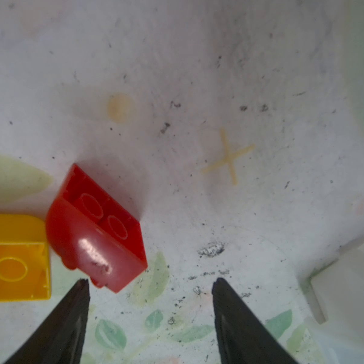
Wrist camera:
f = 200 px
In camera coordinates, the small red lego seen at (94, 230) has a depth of 3 inches.
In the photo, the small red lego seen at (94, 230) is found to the left of the gripper.
